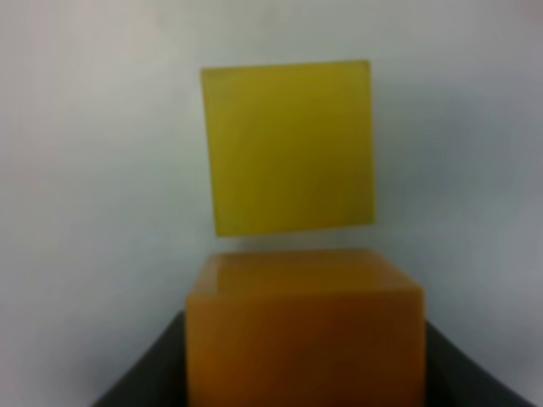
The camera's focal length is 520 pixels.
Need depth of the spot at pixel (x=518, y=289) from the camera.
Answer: 174 mm
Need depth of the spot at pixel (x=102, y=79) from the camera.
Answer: 148 mm
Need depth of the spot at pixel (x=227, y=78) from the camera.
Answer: 111 mm
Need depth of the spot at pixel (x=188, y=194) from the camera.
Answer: 156 mm
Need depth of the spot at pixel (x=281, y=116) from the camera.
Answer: 114 mm
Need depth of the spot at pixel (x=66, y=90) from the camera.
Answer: 148 mm
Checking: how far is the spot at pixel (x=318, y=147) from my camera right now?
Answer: 117 mm
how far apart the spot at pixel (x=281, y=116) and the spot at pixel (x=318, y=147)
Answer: 11 mm
